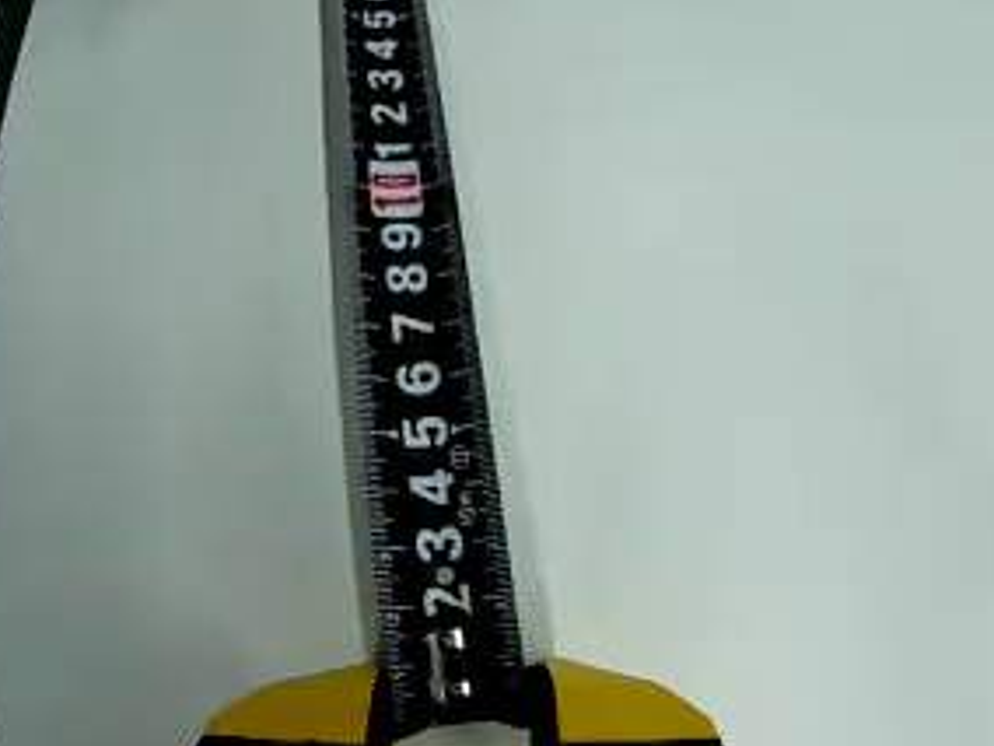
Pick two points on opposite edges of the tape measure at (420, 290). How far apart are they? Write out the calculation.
Physical size ≈ 2.3 cm
Opposite edges: (346, 300), (467, 284)
Size in the image = √((467 - 346)² + (300 - 284)²) = 122 px
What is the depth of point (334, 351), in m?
0.150
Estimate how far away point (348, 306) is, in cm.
14.1
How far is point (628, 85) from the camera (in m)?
0.172
